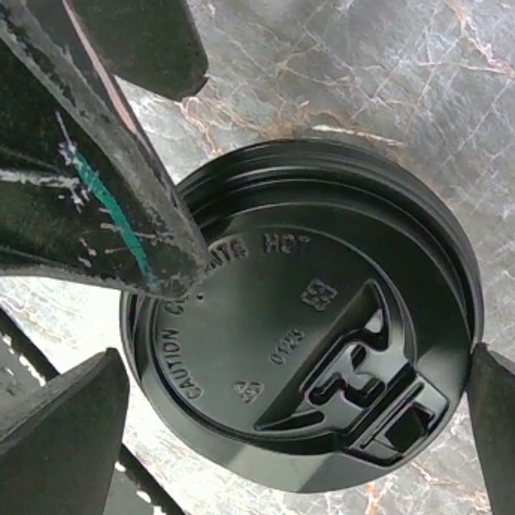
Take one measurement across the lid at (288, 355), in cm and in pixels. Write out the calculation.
True size ≈ 8.2 cm
Edges: (233, 469), (385, 160)
Size in pixels = √((385 − 233)² + (469 − 160)²) = 344 px
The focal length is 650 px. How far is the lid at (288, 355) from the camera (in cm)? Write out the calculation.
Distance = focal length × true size / size in pixels = 650 × 8.2 / 344 = 15.5 cm
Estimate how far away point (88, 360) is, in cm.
13.5
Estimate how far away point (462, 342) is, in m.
0.14
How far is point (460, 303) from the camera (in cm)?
14.0
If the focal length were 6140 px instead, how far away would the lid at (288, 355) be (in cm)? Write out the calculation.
Distance = focal length × true size / size in pixels = 6140 × 8.2 / 344 = 146.4 cm
